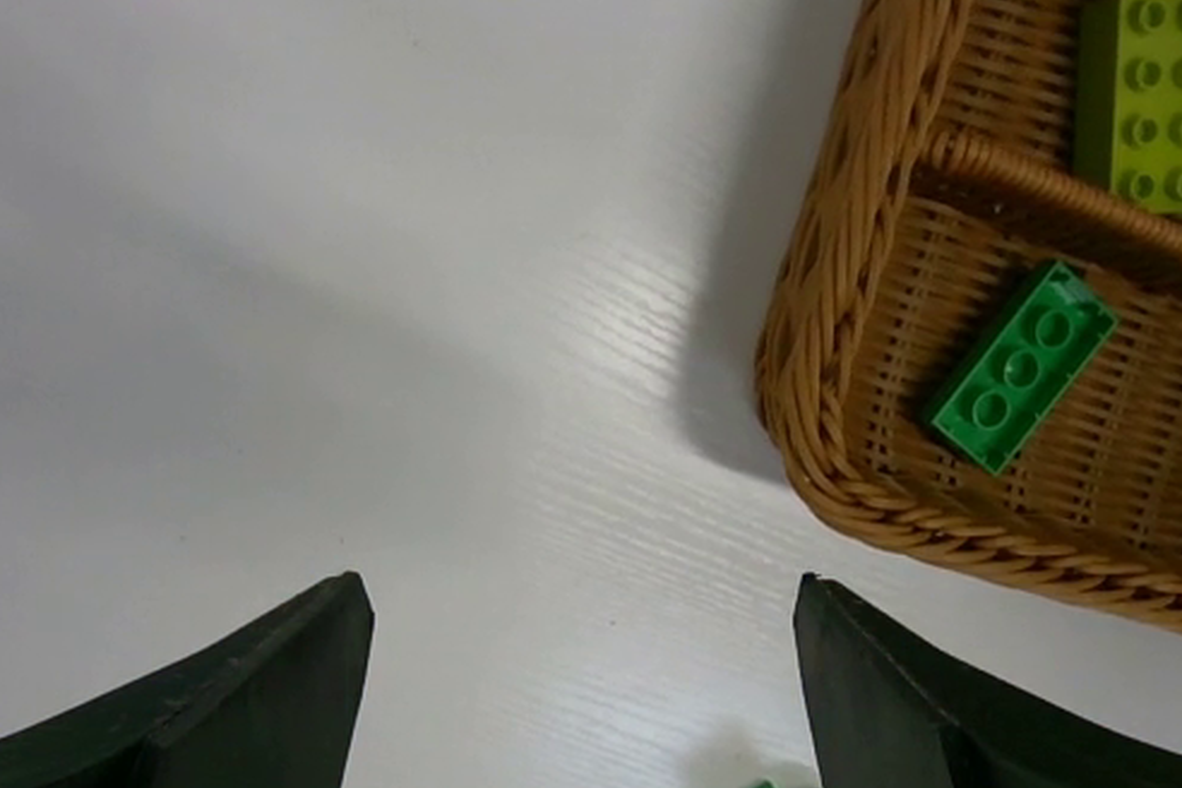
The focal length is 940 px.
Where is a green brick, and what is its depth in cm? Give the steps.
Location: (1019, 366)
Opposite edges: (958, 447), (1084, 287)
Apparent size = √((1084 − 958)² + (447 − 287)²) = 204 px
Actual size ≈ 6.4 cm
Depth = focal length × actual size / apparent size = 940 × 6.4 / 204 = 29.5 cm
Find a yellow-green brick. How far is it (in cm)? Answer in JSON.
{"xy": [1144, 94], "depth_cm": 27.9}
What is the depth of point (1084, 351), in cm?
30.0
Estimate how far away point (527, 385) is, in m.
0.29
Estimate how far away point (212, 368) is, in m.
0.28
